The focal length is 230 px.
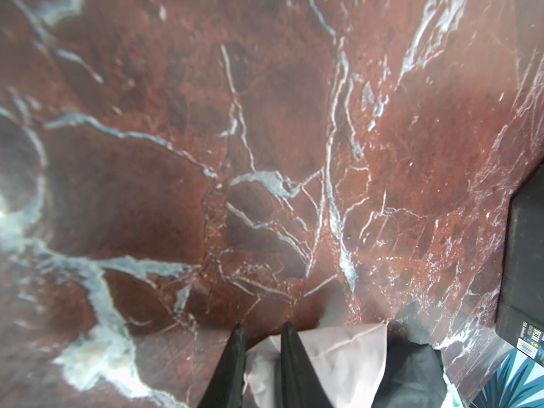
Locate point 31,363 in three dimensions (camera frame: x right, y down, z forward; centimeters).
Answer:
(-7.1, 4.4, 6.5)

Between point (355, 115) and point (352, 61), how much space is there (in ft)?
0.06

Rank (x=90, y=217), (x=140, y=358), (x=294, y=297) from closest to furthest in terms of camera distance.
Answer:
(x=90, y=217), (x=140, y=358), (x=294, y=297)

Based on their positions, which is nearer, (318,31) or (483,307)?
(318,31)

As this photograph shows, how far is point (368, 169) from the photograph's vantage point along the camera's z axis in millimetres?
108

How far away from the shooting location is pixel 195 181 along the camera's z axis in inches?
2.76

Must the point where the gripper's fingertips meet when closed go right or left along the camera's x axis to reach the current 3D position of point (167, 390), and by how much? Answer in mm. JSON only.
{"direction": "left", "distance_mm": 40}

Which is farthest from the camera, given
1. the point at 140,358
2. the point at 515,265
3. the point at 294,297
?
the point at 515,265

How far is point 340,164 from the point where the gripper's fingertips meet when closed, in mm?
74

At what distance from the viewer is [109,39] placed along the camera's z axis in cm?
5.0

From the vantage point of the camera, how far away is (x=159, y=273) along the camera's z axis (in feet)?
0.24

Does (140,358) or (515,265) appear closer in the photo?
(140,358)

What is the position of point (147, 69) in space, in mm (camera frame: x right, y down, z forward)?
(-31, -31, 55)

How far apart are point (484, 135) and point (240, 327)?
0.18 meters

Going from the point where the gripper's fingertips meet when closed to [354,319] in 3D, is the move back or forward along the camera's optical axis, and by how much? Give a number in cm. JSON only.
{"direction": "forward", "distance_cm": 5.6}

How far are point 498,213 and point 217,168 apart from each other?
0.865 feet

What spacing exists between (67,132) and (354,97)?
0.300 ft

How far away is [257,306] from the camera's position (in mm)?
103

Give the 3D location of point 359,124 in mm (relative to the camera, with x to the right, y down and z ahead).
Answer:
(36, -31, 95)

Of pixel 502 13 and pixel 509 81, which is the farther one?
pixel 509 81

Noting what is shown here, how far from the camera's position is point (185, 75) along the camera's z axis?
0.195 ft

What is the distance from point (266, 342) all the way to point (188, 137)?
0.301 feet

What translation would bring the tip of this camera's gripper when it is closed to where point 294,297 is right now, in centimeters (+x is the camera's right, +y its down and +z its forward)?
(1.5, -0.7, 1.8)

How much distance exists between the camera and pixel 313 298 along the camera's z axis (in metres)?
0.12

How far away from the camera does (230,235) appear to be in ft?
0.27

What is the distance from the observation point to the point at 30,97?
0.153ft

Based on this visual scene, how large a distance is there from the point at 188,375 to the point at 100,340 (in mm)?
42
